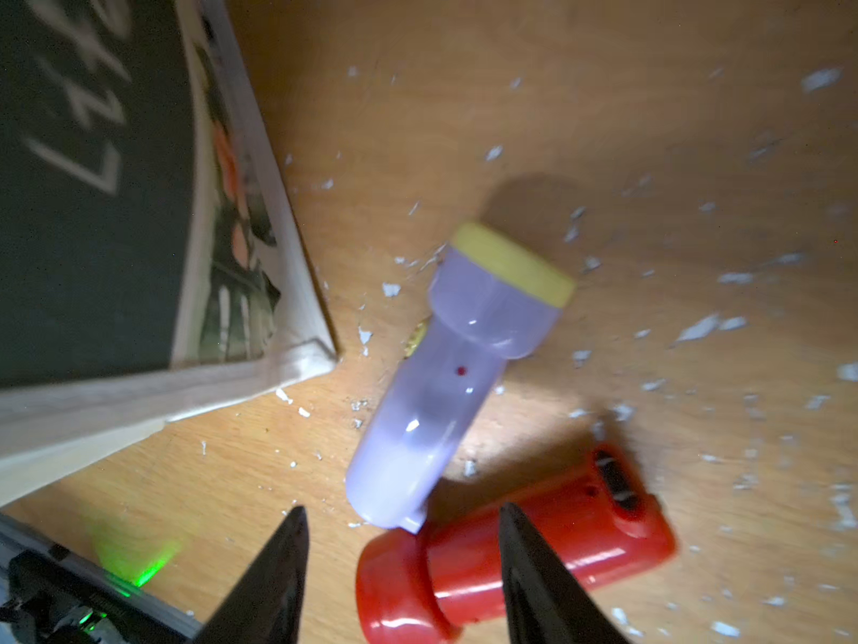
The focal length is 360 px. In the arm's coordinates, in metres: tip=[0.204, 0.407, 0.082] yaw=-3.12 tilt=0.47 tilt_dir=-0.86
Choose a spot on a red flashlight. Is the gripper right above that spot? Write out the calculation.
Red flashlight: at (585, 526)
Going straight down, the gripper lands at: (438, 457)
Offset right in the image ≈ 0.050 m
Offset up in the image ≈ -0.017 m
Image right, in the arm's axes = (cos(yaw), sin(yaw)) = (cos(-3.12), sin(-3.12)) = (-1.000, -0.022)
Image up, in the arm's axes = (-sin(yaw), cos(yaw)) = (0.022, -1.000)
Move = offset right × image right + offset up × image up = 0.050 × (-1.000, -0.022) + (-0.017) × (0.022, -1.000) = (-0.050, 0.016) m
Goal = tip + move = (0.204, 0.407) + (-0.050, 0.016) = (0.154, 0.423) m
Distance to move = √((-0.050)² + 0.016²) = 0.052 m
Lined up (within 0.02 m)? 0.052 ≥ 0.02, so no
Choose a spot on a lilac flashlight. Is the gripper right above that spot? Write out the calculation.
Lilac flashlight: at (453, 378)
Going straight down, the gripper lands at: (438, 457)
Offset right in the image ≈ 0.006 m
Offset up in the image ≈ 0.029 m
Image right, in the arm's axes = (cos(yaw), sin(yaw)) = (cos(-3.12), sin(-3.12)) = (-1.000, -0.022)
Image up, in the arm's axes = (-sin(yaw), cos(yaw)) = (0.022, -1.000)
Move = offset right × image right + offset up × image up = 0.006 × (-1.000, -0.022) + 0.029 × (0.022, -1.000) = (-0.005, -0.029) m
Goal = tip + move = (0.204, 0.407) + (-0.005, -0.029) = (0.199, 0.378) m
Distance to move = √((-0.005)² + (-0.029)²) = 0.029 m
Lined up (within 0.02 m)? 0.029 ≥ 0.02, so no
